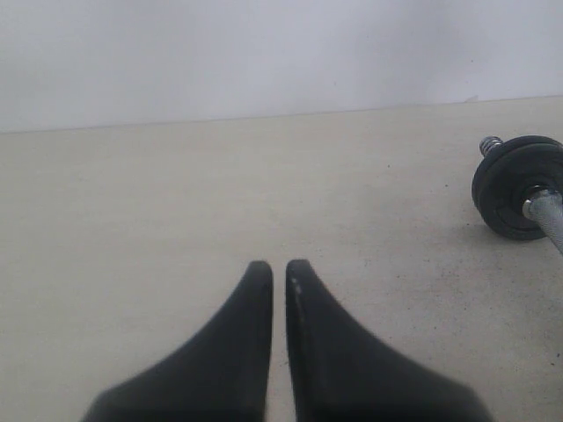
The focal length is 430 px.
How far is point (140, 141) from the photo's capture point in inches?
24.34

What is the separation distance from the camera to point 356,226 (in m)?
0.431

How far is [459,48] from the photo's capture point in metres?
0.621

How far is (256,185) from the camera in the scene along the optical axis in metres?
0.504

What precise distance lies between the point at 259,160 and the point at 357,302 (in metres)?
0.258

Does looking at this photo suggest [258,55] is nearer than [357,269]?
No

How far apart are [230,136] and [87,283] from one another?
0.301 m

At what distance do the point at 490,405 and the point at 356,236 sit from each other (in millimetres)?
180

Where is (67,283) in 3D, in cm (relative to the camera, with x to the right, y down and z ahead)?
(-18.8, 8.1, 38.6)

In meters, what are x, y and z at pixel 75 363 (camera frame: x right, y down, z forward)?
(-0.148, 0.125, 0.317)

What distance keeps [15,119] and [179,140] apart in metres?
0.266

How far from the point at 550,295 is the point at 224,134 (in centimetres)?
43.5

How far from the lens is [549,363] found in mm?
298

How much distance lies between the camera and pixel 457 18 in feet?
1.960

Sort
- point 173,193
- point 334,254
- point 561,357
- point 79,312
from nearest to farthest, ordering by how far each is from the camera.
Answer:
point 561,357 → point 79,312 → point 334,254 → point 173,193

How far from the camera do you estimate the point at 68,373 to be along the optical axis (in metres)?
0.311

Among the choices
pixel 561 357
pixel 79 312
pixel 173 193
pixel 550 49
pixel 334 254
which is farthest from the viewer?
pixel 550 49

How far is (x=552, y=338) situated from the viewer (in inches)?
12.40

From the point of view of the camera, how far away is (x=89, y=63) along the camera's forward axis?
24.46 inches

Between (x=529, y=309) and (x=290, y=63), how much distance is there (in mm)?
441

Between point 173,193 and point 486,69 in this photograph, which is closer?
point 173,193

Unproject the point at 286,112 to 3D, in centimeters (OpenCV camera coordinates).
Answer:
(1.0, -12.4, 67.6)

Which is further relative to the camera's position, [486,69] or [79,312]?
[486,69]
